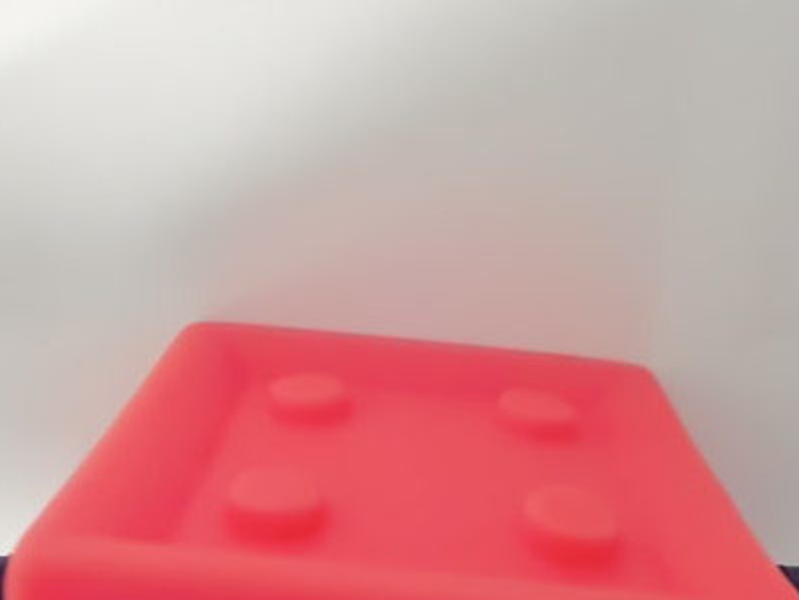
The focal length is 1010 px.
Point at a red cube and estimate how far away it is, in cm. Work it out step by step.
Position in the image: (345, 567)
Endpoints: (12, 561), (768, 561)
Apparent size = 768 − 12 = 756 px
Physical size ≈ 5.4 cm
Depth = focal length × physical size ÷ apparent size = 1010 × 5.4 ÷ 756 = 7.2 cm
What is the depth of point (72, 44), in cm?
10.3
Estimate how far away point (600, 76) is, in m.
0.104
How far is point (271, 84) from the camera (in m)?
0.104
